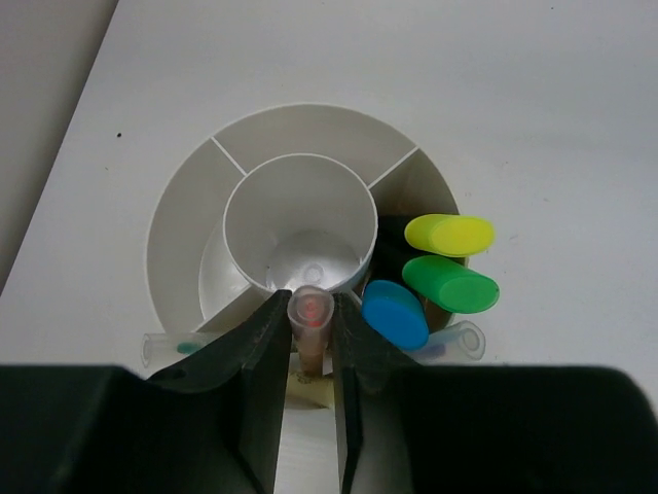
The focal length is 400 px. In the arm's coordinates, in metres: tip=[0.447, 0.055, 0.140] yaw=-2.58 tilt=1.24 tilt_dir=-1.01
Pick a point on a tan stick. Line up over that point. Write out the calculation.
Tan stick: at (311, 310)
Spot straight below the gripper: (310, 299)
Gap right in the image ≈ 0.002 m
Gap up in the image ≈ -0.008 m
Image right, in the arm's axes = (cos(yaw), sin(yaw)) = (cos(-2.58), sin(-2.58)) = (-0.846, -0.533)
Image up, in the arm's axes = (-sin(yaw), cos(yaw)) = (0.533, -0.846)
Move = gap right · image right + gap up · image up = 0.002 · (-0.846, -0.533) + (-0.008) · (0.533, -0.846) = (-0.006, 0.006) m
New position = tip + move = (0.447, 0.055) + (-0.006, 0.006) = (0.441, 0.061) m
Distance to move = √((-0.006)² + 0.006²) = 0.008 m
Already lined up (within 0.02 m)? 0.008 < 0.02, so yes
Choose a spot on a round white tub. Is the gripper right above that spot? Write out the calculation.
Round white tub: at (180, 237)
Spot straight below the gripper: (310, 299)
Gap right in the image ≈ -0.068 m
Gap up in the image ≈ 0.042 m
Image right, in the arm's axes = (cos(yaw), sin(yaw)) = (cos(-2.58), sin(-2.58)) = (-0.846, -0.533)
Image up, in the arm's axes = (-sin(yaw), cos(yaw)) = (0.533, -0.846)
Move = gap right · image right + gap up · image up = -0.068 · (-0.846, -0.533) + 0.042 · (0.533, -0.846) = (0.080, 0.001) m
New position = tip + move = (0.447, 0.055) + (0.080, 0.001) = (0.527, 0.056) m
Distance to move = √(0.080² + 0.001²) = 0.080 m
Lined up (within 0.02 m)? 0.080 ≥ 0.02, so no
